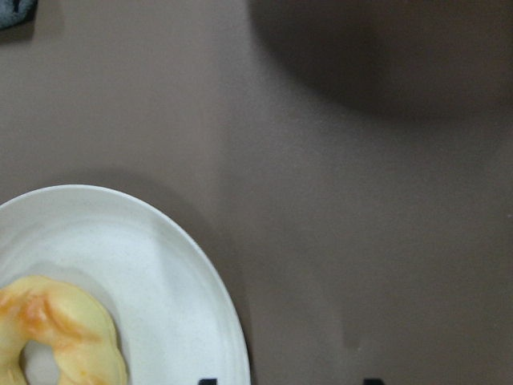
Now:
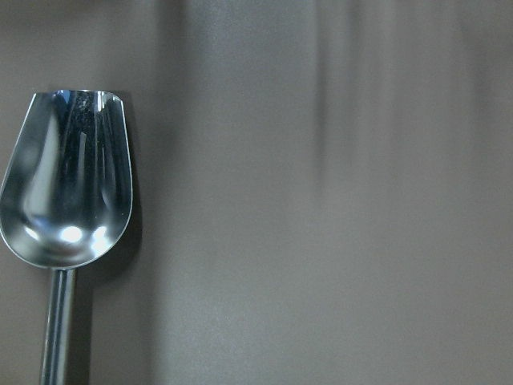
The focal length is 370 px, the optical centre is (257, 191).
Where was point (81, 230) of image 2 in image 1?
out of view
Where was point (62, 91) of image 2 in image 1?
out of view
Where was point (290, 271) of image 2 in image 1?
out of view
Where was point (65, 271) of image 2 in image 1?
out of view
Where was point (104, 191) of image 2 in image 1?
out of view
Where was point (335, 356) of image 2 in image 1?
out of view
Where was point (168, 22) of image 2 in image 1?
out of view
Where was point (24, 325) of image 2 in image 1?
out of view
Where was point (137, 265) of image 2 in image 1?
out of view
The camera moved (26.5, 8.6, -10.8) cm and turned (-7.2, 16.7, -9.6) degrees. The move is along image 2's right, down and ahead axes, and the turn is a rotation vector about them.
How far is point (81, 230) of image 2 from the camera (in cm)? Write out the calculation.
Same point in image 1: out of view, so can't triangulate
Depth ≈ 28.8 cm
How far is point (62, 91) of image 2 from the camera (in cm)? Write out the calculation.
Same point in image 1: out of view, so can't triangulate
Depth ≈ 29.7 cm
